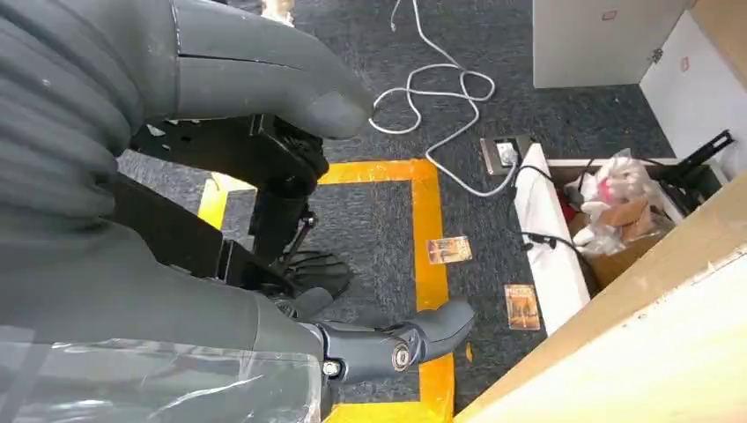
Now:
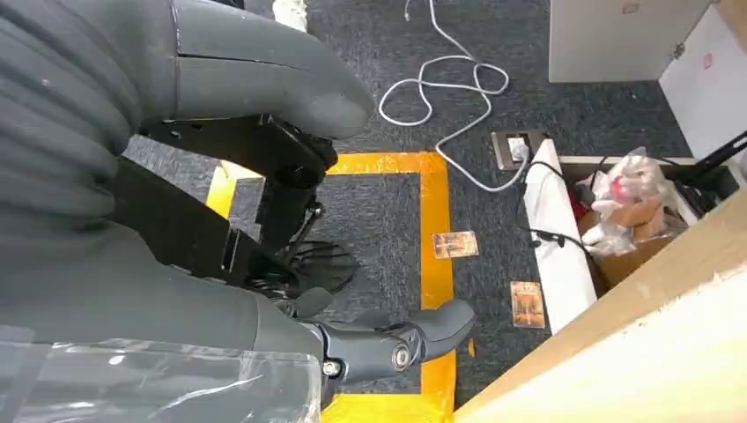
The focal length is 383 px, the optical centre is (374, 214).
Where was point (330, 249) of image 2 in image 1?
[324, 259]
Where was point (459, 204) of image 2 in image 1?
[451, 209]
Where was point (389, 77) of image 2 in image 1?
[377, 86]
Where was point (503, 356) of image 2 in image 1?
[500, 359]
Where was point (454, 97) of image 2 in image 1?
[442, 104]
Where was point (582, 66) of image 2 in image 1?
[566, 72]
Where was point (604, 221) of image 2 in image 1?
[594, 222]
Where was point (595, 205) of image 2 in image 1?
[584, 207]
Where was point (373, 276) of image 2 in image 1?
[368, 284]
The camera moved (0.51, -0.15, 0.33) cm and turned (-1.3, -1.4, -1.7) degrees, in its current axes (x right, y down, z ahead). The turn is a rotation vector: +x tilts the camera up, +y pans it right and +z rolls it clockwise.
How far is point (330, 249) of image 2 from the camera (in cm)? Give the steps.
Match in image 1: (324, 259)
Lens distortion: small
Without the rotation = (324, 259) rotated by (1.3, 1.4, 1.7) degrees = (332, 249)
Parallax in x = 332 - 330 = 2 px, too small to triangulate
Estimated depth ≈ 83.1 cm
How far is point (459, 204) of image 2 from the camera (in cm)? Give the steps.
Match in image 1: (451, 209)
Lens distortion: small
Without the rotation = (451, 209) rotated by (1.3, 1.4, 1.7) degrees = (461, 203)
Parallax in x = 461 - 459 = 2 px, too small to triangulate
Estimated depth ≈ 89.2 cm
